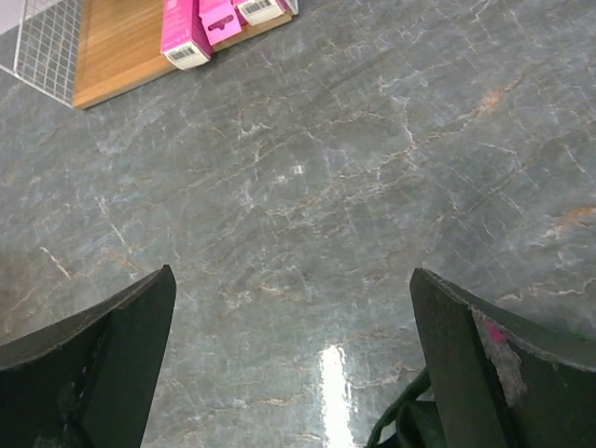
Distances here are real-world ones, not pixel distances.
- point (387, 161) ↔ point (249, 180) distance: 125 mm
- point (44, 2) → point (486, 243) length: 682 mm
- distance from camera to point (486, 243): 284 mm
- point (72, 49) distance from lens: 556 mm
